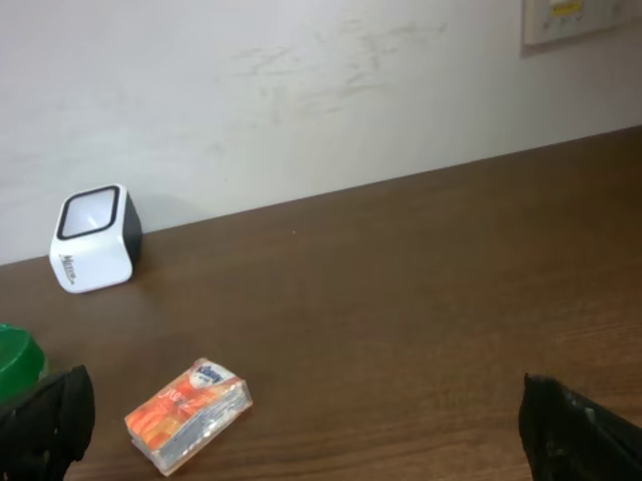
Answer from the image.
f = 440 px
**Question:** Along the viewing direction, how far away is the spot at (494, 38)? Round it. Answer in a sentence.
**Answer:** The depth of the spot at (494, 38) is 57 cm.

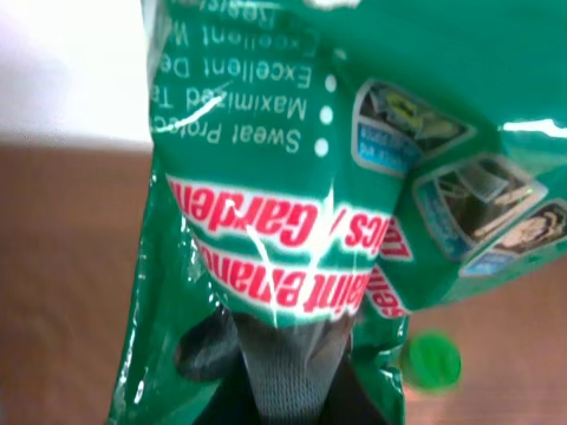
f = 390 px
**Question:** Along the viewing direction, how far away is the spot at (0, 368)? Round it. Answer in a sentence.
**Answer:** The depth of the spot at (0, 368) is 42 cm.

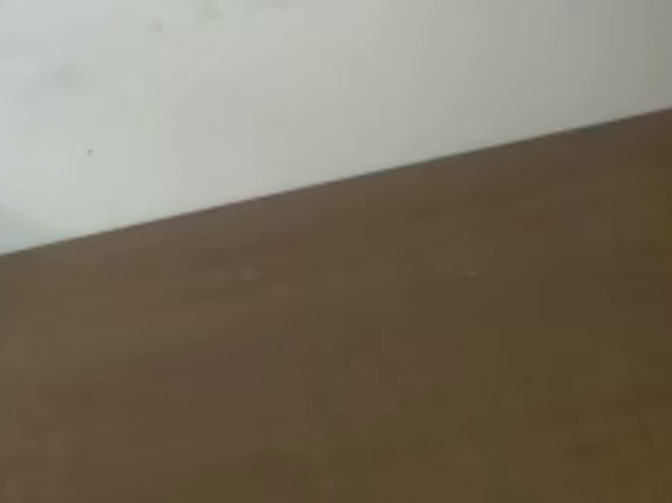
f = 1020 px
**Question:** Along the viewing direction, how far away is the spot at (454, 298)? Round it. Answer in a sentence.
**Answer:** The depth of the spot at (454, 298) is 49 cm.

